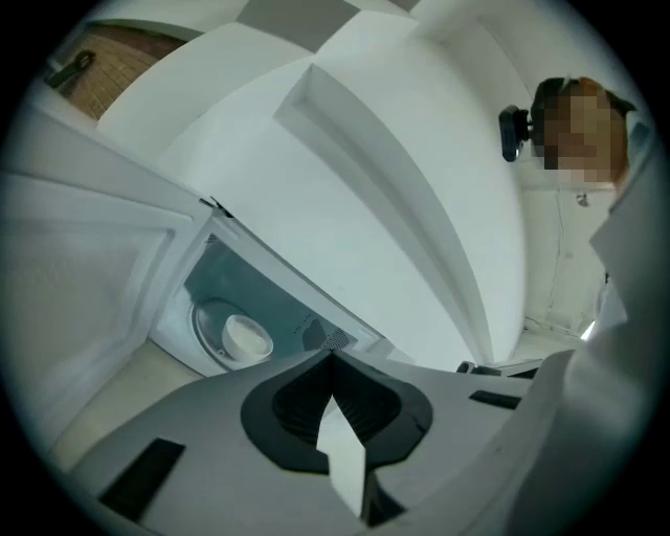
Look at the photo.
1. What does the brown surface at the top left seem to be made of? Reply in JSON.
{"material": "wood"}
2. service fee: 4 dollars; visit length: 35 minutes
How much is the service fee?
The service fee is 4 dollars.
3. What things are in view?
There is an open microwave-like appliance with a bowl on a round plate inside, a gripper, a person with a blurred face, white walls and a brown wooden surface.
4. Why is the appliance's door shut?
It isn't; the door is open.
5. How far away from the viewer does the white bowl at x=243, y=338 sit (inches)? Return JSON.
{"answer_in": 9.1}
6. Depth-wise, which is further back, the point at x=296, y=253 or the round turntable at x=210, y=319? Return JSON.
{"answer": "point at x=296, y=253"}
